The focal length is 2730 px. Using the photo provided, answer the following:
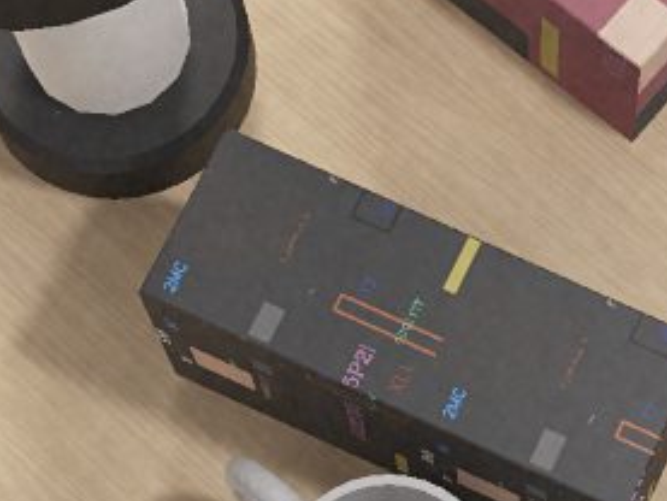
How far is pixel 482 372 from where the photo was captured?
836 mm

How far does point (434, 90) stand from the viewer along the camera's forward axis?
97.1cm

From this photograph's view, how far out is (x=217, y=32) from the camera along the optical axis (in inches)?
37.20

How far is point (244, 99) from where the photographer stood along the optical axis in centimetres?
95.6

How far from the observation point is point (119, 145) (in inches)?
36.80

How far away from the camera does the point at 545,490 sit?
2.763ft
